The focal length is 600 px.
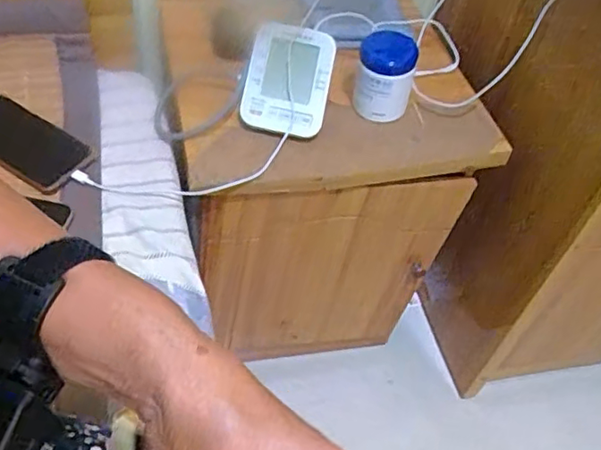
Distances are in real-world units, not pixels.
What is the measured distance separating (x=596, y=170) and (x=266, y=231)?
41.9 cm

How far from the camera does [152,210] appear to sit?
652 mm

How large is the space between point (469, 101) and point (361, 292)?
1.222 ft

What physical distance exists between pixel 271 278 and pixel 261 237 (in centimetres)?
9.3

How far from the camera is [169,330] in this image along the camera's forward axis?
0.864ft

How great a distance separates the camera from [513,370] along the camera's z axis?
3.485ft

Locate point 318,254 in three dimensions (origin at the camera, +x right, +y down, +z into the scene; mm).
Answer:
(26, 41, 843)

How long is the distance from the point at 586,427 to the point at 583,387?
3.31 inches

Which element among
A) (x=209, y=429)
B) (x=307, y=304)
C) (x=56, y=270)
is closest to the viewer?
(x=209, y=429)

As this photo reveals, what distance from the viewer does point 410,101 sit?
77.8cm

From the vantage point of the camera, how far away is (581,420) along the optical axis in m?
1.075

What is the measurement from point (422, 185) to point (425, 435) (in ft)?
1.699

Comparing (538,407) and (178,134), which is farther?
(538,407)

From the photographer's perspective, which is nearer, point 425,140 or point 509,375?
point 425,140

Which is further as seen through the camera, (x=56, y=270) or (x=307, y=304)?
(x=307, y=304)

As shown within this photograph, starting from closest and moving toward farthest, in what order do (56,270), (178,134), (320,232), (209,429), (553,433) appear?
(209,429) → (56,270) → (178,134) → (320,232) → (553,433)

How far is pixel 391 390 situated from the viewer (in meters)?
1.071

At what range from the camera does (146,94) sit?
0.768 meters

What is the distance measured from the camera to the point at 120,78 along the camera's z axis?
77.3cm

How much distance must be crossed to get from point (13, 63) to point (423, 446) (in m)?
0.882

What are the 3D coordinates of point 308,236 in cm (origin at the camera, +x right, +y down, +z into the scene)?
(1.1, 1.5, 80.5)

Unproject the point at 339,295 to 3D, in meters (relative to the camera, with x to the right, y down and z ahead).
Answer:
(0.064, 0.118, 0.984)

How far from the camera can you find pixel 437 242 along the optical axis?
0.880 meters
